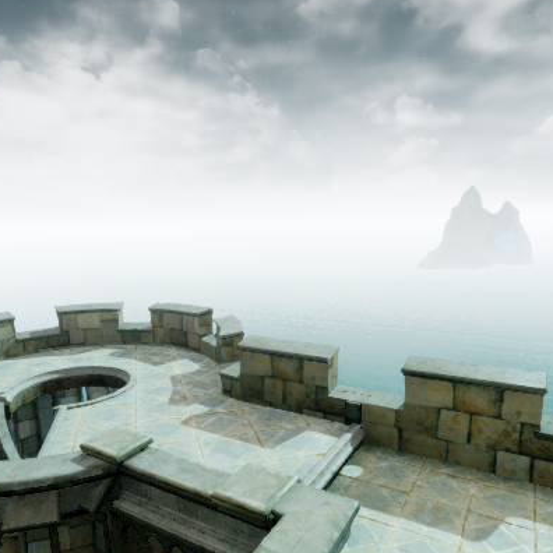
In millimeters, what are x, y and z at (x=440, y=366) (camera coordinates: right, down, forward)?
(3179, 1845, 8806)

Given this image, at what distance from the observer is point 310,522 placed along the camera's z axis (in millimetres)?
5935

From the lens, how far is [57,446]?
8.52 metres

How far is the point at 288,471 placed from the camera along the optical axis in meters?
7.67

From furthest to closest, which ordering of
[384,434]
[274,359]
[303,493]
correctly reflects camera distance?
1. [274,359]
2. [384,434]
3. [303,493]

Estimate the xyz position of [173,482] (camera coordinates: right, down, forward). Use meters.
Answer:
(-1.72, 3.49, 7.05)

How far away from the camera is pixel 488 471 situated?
8.31 m

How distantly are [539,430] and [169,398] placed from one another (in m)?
8.02

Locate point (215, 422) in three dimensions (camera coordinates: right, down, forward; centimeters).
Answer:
(-138, 335, 967)

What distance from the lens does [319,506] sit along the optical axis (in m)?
6.32

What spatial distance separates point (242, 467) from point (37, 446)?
11580 millimetres

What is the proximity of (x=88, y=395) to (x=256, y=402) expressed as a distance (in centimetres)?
889

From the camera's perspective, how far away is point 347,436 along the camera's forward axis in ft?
29.0

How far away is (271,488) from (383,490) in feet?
7.44

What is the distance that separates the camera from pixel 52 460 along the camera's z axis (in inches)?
304

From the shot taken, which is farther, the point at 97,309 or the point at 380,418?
the point at 97,309

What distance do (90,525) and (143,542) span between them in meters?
1.08

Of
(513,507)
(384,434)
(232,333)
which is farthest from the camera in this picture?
(232,333)

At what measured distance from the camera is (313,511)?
6.19 metres

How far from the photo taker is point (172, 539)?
23.3 feet

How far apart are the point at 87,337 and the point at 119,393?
572cm

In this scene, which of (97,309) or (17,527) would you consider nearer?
(17,527)
